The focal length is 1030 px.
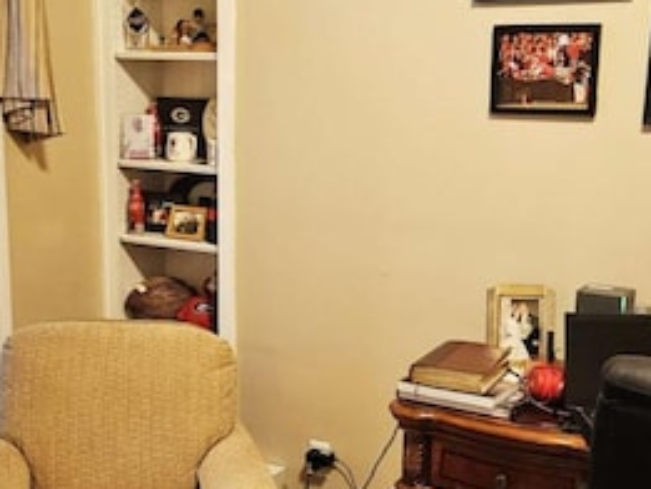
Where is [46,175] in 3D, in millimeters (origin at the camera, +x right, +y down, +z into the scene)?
(-825, -202, 3014)

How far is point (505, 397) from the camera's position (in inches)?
87.2

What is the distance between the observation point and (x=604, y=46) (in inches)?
99.0

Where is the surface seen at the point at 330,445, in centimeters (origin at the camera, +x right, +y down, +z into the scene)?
(1, 60, 305)

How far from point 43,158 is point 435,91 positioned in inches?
45.3

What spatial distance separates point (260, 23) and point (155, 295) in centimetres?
91

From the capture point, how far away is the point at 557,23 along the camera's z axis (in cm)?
257

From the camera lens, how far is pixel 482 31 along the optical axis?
105 inches

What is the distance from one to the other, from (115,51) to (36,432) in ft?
4.13

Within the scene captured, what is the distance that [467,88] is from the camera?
2699mm

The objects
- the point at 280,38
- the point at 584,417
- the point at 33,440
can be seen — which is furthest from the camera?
the point at 280,38

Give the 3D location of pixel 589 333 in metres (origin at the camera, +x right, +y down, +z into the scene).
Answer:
(0.55, 0.19, 2.17)

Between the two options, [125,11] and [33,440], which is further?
[125,11]

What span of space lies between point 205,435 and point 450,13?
4.08 ft

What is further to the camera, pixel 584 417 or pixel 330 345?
pixel 330 345

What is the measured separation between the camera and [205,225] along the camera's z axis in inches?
125

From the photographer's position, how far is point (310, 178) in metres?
2.96

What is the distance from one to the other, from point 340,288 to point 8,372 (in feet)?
3.16

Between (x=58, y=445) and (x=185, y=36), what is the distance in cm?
135

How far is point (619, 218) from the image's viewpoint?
100 inches

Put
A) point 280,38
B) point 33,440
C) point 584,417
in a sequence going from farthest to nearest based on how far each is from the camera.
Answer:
point 280,38 → point 33,440 → point 584,417

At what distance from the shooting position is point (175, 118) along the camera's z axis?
321cm

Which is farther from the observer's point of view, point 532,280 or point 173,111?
point 173,111
